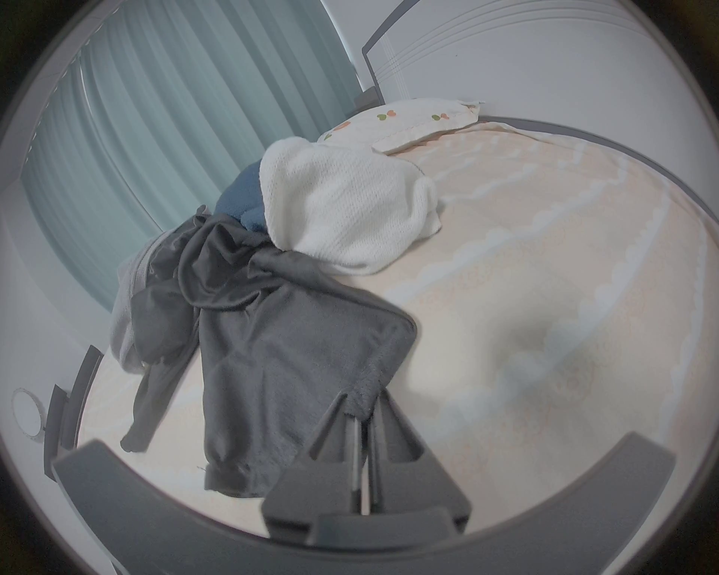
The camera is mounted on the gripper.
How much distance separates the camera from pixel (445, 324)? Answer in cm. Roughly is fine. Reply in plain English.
The distance between the lens and pixel (445, 324) is 10 centimeters.
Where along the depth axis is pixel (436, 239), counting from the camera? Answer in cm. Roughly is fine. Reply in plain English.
Pixel (436, 239) appears at a camera distance of 14 centimeters.
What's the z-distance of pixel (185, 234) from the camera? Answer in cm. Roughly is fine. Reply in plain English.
The range from the camera to pixel (185, 234) is 21 centimeters.
